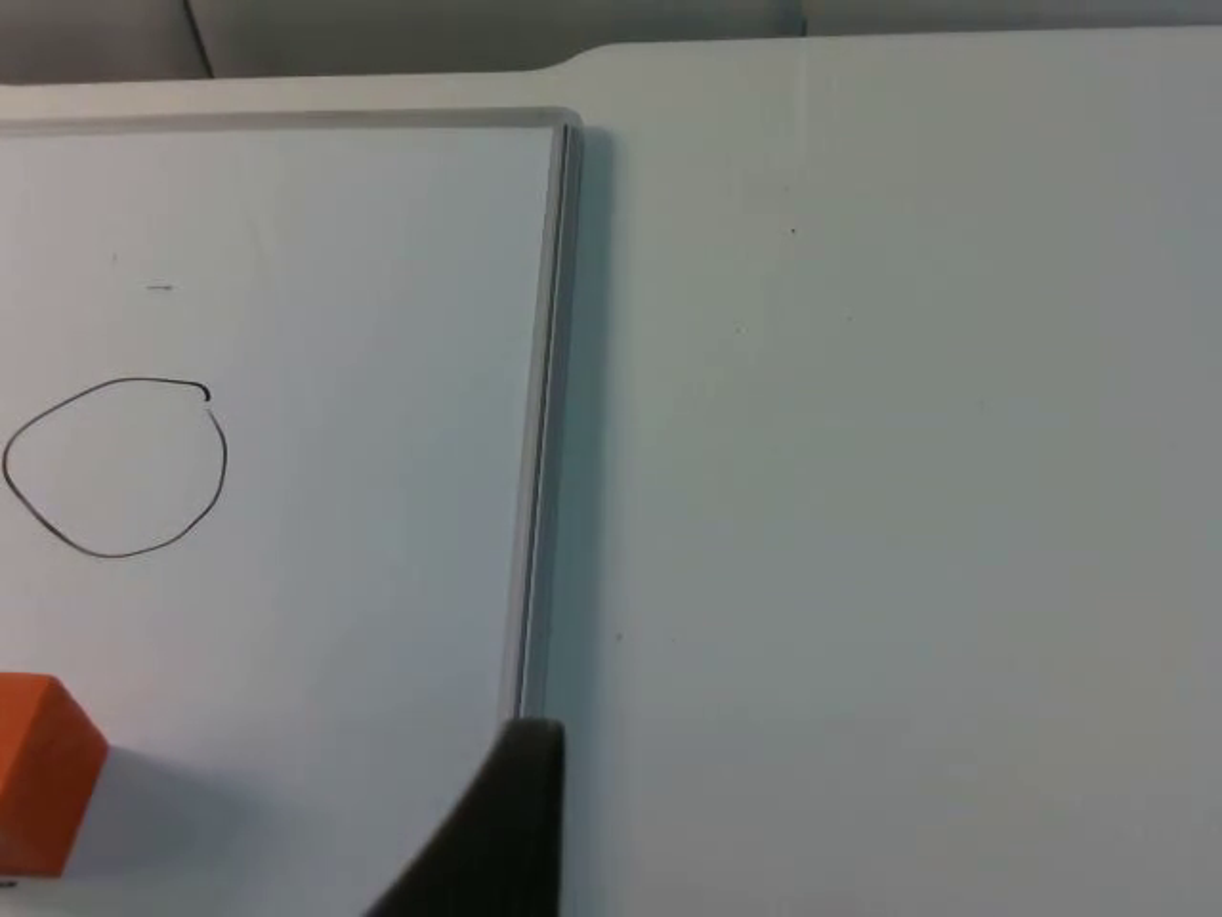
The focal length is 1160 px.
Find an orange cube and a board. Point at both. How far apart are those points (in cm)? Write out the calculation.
Orange cube: at (41, 768), depth ≈ 37.0 cm
Board: at (344, 249), depth ≈ 59.2 cm
Gap across the image ≈ 21.5 cm
Depth gap = 59.2 − 37.0 = 22.2 cm
Straight-line distance = √(gap across the image² + depth gap²) = √(21.5² + 22.2²) = 30.9 cm
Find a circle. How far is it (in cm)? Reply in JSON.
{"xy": [115, 470], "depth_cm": 50.0}
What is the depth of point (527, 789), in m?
0.10
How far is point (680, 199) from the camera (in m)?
0.62
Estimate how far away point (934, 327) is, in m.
0.54
